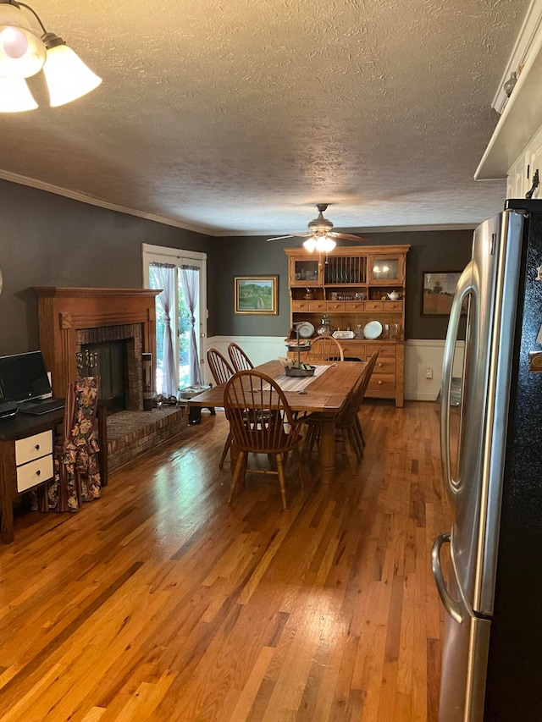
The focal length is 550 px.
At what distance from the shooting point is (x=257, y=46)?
1960 millimetres

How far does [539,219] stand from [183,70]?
5.13 feet

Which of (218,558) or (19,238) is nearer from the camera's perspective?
(218,558)

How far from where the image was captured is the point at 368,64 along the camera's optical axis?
2107 mm

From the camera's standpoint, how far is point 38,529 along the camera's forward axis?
343 cm

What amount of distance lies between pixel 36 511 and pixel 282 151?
2852 mm

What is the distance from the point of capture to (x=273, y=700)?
79.0 inches

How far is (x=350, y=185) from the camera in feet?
14.6

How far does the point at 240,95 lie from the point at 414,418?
4.90m

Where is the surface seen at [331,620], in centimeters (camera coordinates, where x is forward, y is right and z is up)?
(250, 28, -118)

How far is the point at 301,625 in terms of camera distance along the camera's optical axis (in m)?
2.47

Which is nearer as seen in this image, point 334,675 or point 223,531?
point 334,675

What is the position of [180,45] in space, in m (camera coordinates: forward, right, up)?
(1.95, -0.32, 1.12)

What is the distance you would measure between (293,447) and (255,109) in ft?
7.65

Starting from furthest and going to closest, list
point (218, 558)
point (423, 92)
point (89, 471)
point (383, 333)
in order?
1. point (383, 333)
2. point (89, 471)
3. point (218, 558)
4. point (423, 92)

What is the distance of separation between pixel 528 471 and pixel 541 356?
10.8 inches

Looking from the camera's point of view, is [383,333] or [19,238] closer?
[19,238]

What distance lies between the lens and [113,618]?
251 cm

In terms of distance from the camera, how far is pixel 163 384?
6730mm

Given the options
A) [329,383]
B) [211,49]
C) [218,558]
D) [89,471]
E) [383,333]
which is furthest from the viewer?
[383,333]

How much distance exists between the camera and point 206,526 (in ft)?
11.5

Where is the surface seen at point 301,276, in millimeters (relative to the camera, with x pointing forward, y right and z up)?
(7695, 433, 1185)

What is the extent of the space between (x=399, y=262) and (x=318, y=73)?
5.30 metres
